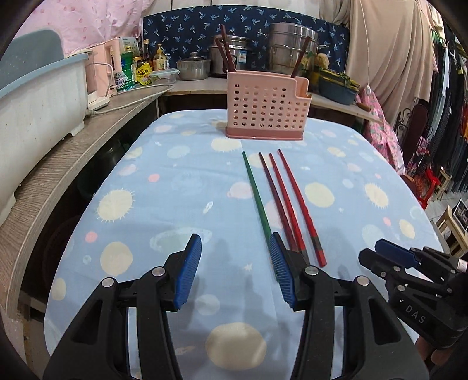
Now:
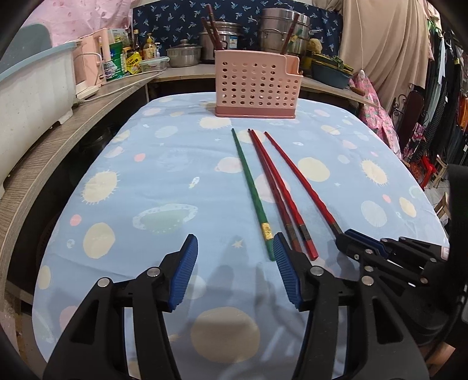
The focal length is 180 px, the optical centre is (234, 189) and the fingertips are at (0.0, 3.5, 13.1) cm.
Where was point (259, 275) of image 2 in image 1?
[267, 296]
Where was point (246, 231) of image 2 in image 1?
[255, 256]
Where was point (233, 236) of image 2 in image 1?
[244, 260]
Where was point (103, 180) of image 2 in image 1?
[117, 199]
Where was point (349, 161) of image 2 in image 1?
[353, 185]
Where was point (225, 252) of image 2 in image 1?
[236, 274]
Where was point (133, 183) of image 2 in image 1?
[148, 205]
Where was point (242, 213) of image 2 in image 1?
[253, 239]
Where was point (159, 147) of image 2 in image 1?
[172, 169]
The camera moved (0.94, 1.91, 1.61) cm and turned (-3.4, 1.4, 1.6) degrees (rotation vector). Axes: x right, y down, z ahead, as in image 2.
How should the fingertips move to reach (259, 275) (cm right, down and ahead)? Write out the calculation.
In image 1: (267, 296)
Lens distortion: too large to triangulate
Estimated depth ≈ 14.6 cm
Right of the camera ≈ 2.2 cm
Down from the camera ≈ 7.6 cm
Offset = (right, down, depth) - fingertips = (2.2, 7.6, 14.6) - (0.0, 3.5, 13.1) = (2.2, 4.1, 1.5) cm
Between the fingers? no
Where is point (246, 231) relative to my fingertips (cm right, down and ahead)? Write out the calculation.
In image 1: (255, 256)
Lens distortion: too large to triangulate
Estimated depth ≈ 17.6 cm
Right of the camera = (x - centre x) · depth / focal length = (246 - 234) · 17.6 / 180 = 1.2 cm
Down from the camera = (y - centre y) · depth / focal length = (231 - 189) · 17.6 / 180 = 4.1 cm
Offset = (right, down, depth) - fingertips = (1.2, 4.1, 17.6) - (0.0, 3.5, 13.1) = (1.2, 0.6, 4.5) cm
Between the fingers? no
